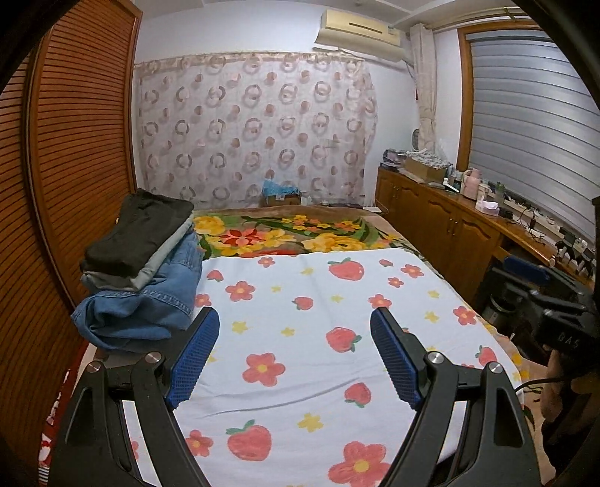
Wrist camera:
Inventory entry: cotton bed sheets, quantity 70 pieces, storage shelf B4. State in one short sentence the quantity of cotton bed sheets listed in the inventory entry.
The entry lists 70 pieces.

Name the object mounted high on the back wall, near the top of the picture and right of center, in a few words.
An air conditioner unit

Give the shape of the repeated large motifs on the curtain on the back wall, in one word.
Rings

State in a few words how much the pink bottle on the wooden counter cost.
Can't tell from the photo

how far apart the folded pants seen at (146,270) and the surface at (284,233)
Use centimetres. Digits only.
97.2

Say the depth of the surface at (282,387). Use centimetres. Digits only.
24.1

